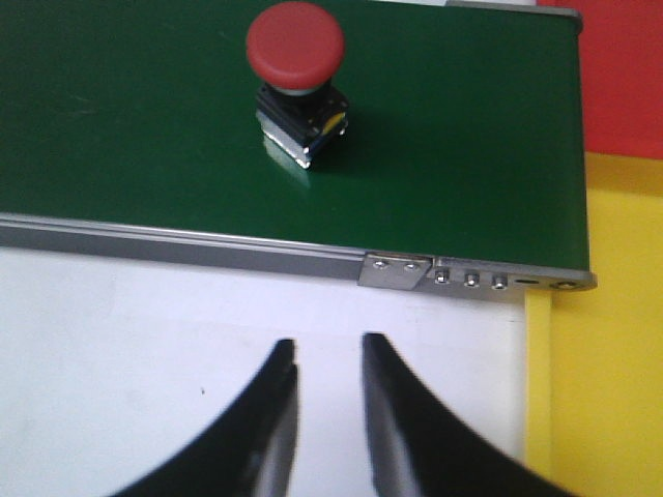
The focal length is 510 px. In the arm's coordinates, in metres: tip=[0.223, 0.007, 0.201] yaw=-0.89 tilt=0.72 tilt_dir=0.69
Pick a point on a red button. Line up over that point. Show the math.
Red button: pixel (295, 44)
Where the gripper would land: (343, 407)
Gap right in the picture ≈ -0.014 m
Gap up in the picture ≈ 0.124 m
Picture right, in the arm's axes = (cos(yaw), sin(yaw)) = (cos(-0.89), sin(-0.89)) = (0.629, -0.777)
Picture up, in the arm's axes = (-sin(yaw), cos(yaw)) = (0.777, 0.629)
Move = gap right * picture right + gap up * picture up = -0.014 * (0.629, -0.777) + 0.124 * (0.777, 0.629) = (0.088, 0.089) m
Target = tip + move = (0.223, 0.007) + (0.088, 0.089) = (0.311, 0.096) m
Distance to move = sqrt(0.088^2 + 0.089^2) = 0.125 m
Lined up before moving (within 0.02 m)? 0.125 >= 0.02, so no
